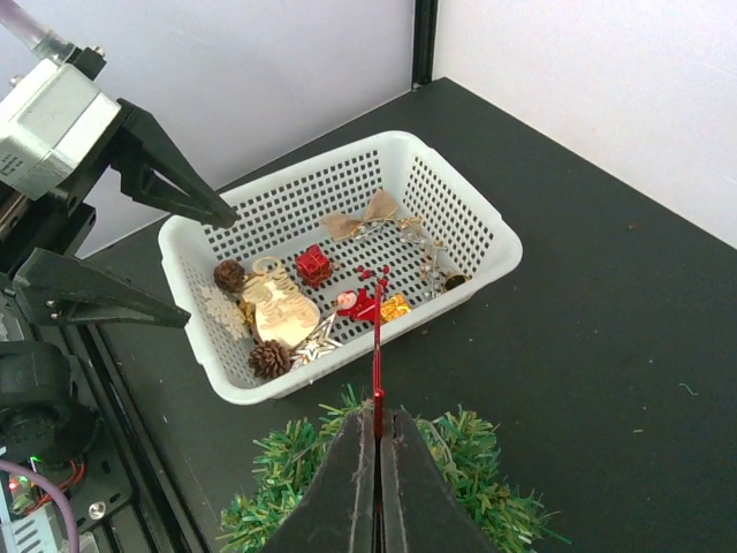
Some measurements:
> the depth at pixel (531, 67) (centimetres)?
70.1 cm
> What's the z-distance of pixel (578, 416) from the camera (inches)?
18.7 in
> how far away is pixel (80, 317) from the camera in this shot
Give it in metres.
0.238 m
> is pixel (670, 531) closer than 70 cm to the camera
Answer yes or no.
yes
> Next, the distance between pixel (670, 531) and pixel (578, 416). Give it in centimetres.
12.1 cm
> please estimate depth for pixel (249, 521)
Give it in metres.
0.251 m
